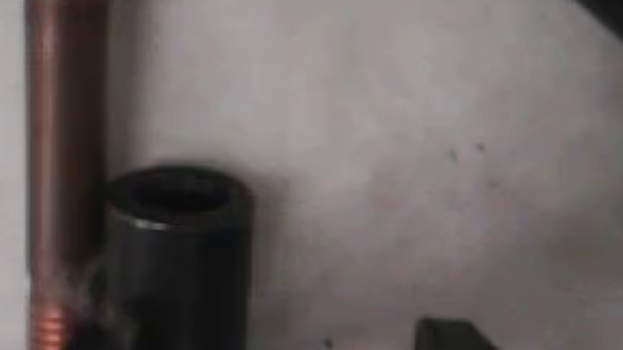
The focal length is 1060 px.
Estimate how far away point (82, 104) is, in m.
0.125
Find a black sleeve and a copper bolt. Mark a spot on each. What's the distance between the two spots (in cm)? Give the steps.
Black sleeve: at (181, 318), depth ≈ 12.1 cm
Copper bolt: at (69, 127), depth ≈ 12.5 cm
Difference in the image plane ≈ 2.6 cm
Depth difference = 12.5 - 12.1 = 0.4 cm
Distance = √(difference in the image plane² + depth difference²) = √(2.6² + 0.4²) = 2.6 cm
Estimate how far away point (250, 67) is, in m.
0.135
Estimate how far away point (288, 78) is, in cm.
13.5
